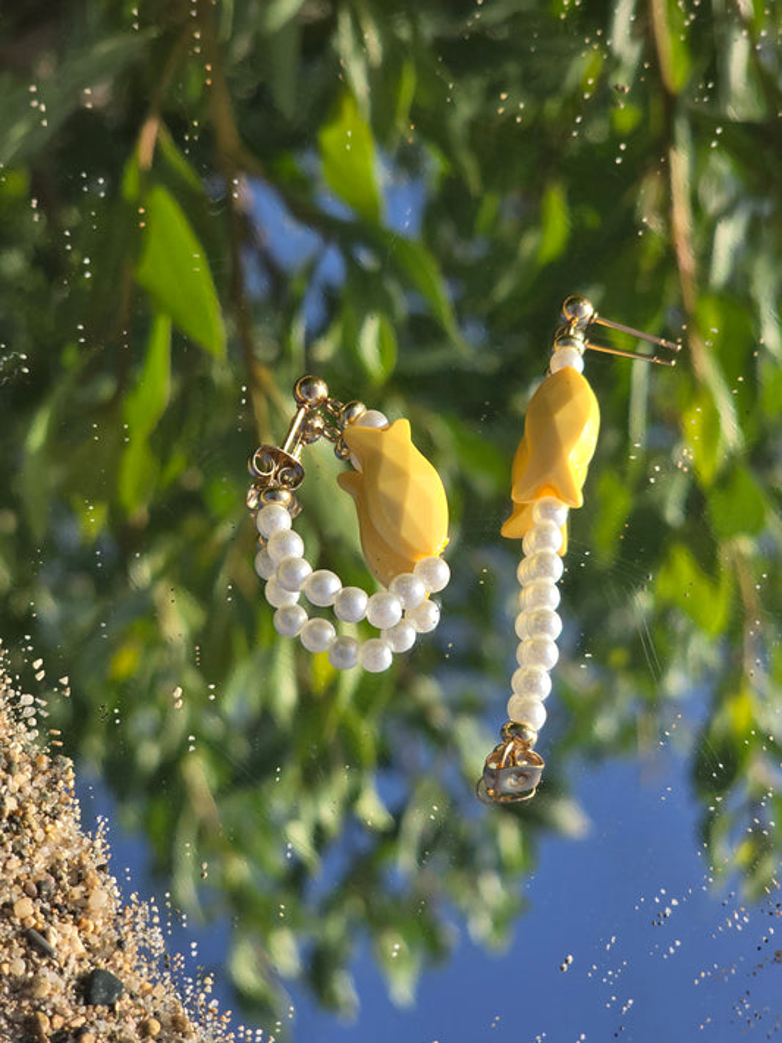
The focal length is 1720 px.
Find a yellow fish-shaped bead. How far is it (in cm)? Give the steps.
Location: (553, 448)
Edges: (521, 537), (577, 370)
Apparent size = sqrt((577 - 521)^2 + (537 - 370)^2) = 176 px
Actual size ≈ 1.8 cm
Depth = focal length * actual size / apparent size = 1720 * 1.8 / 176 = 17.6 cm
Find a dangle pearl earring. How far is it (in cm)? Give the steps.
Location: (547, 534)
Edges: (503, 798), (587, 301)
Apparent size = sqrt((587 - 503)^2 + (798 - 301)^2) = 504 px
Actual size ≈ 5.2 cm
Depth = focal length * actual size / apparent size = 1720 * 5.2 / 504 = 17.7 cm
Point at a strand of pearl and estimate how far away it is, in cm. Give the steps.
Location: (537, 613)
Edges: (528, 725), (549, 496)
Apparent size = sqrt((549 - 528)^2 + (725 - 496)^2) = 230 px
Actual size ≈ 2.4 cm
Depth = focal length * actual size / apparent size = 1720 * 2.4 / 230 = 17.9 cm
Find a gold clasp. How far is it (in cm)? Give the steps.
Location: (300, 434)
Edges: (253, 509), (332, 398)
Apparent size = sqrt((332 - 253)^2 + (509 - 398)^2) = 136 px
Actual size ≈ 1.4 cm
Depth = focal length * actual size / apparent size = 1720 * 1.4 / 136 = 17.7 cm
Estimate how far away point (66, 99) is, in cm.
17.6
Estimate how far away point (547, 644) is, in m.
0.17
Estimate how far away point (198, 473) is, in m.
0.18
